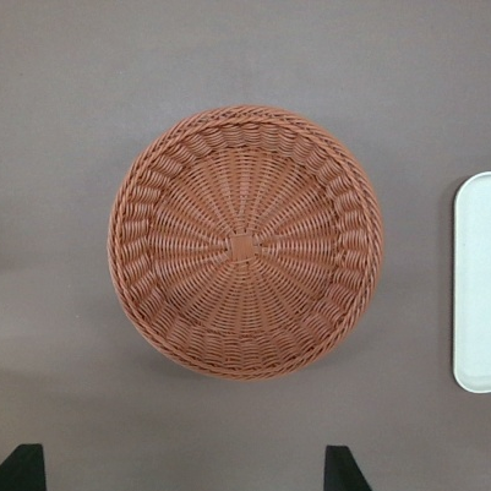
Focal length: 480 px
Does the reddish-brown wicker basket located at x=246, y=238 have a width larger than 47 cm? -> no
